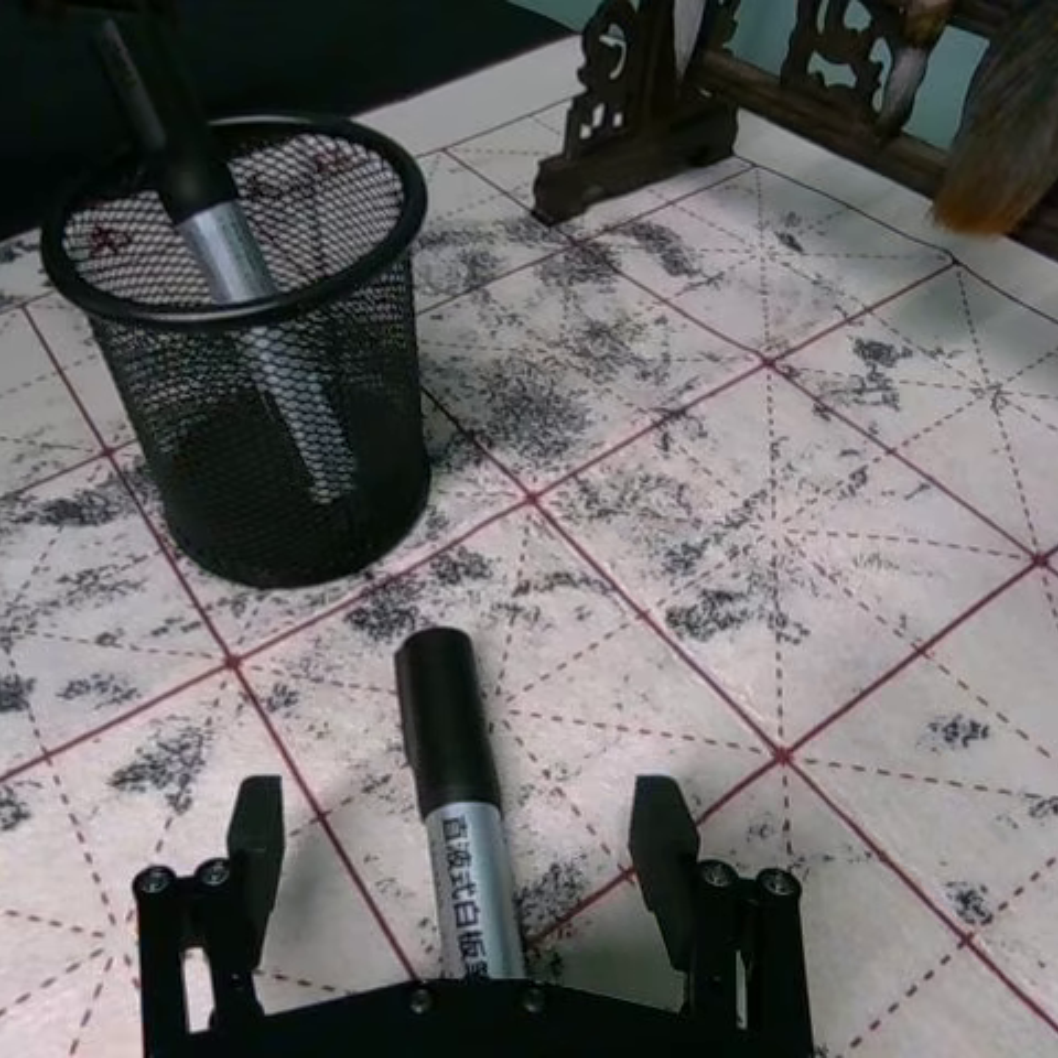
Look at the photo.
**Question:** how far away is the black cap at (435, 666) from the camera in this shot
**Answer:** 21.0 centimeters.

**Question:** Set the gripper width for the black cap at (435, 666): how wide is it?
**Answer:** 1.9 centimeters.

